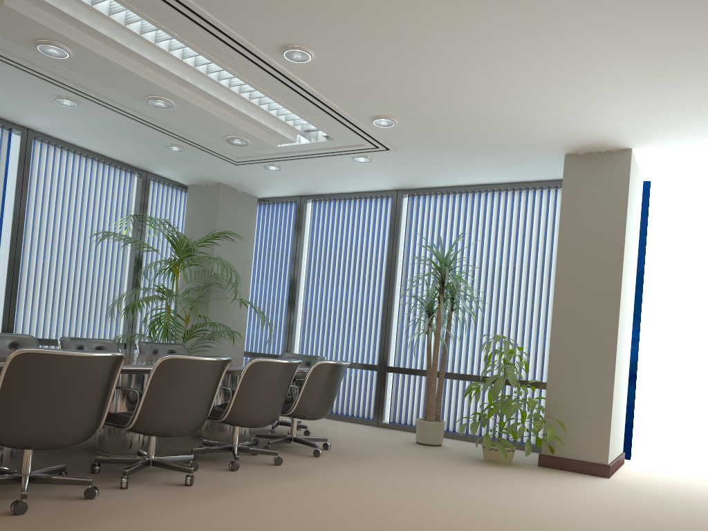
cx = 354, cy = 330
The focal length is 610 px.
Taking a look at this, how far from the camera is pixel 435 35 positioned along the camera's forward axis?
393 centimetres

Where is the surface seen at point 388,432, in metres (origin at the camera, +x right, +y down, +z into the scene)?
(0.42, 1.23, 7.33)

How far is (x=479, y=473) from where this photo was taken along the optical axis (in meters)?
5.27

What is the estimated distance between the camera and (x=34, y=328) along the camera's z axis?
22.6 ft

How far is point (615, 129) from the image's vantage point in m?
5.23

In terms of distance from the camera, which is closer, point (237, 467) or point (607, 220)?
point (237, 467)

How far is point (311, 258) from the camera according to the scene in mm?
8608

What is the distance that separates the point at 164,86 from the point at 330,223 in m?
3.91

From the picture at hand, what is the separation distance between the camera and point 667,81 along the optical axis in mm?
4277

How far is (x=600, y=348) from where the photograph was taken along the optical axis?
18.6 feet

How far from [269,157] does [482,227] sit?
262 centimetres

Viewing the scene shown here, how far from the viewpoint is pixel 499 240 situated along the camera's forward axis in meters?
7.20

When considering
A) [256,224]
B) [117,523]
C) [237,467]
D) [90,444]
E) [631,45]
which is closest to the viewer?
[117,523]

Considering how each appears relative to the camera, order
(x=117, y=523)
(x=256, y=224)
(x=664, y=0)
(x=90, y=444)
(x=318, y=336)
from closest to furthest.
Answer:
(x=117, y=523) < (x=664, y=0) < (x=90, y=444) < (x=318, y=336) < (x=256, y=224)

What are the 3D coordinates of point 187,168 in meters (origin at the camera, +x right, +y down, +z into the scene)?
(-2.10, -2.03, 7.66)

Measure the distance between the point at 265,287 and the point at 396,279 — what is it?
2.19m

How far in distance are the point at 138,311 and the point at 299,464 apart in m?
4.19

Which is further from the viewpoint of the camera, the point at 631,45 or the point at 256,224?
the point at 256,224

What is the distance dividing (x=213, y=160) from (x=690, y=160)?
5.08m

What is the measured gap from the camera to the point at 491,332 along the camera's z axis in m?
7.18

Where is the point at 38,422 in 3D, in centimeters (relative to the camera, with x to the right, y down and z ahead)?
(-163, 47, 315)

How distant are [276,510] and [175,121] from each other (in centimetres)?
410

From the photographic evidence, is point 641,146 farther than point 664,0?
Yes
